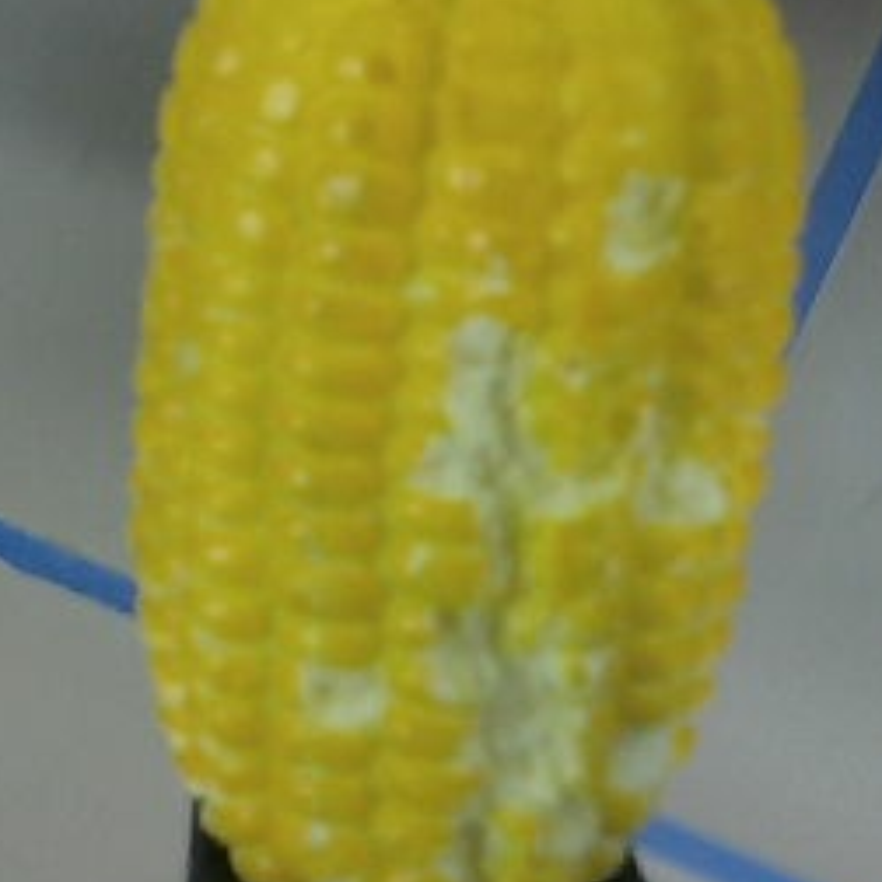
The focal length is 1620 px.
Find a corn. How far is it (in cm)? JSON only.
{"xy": [477, 173], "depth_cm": 11.2}
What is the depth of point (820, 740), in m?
0.359
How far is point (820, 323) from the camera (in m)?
0.343
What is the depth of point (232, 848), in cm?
13.0
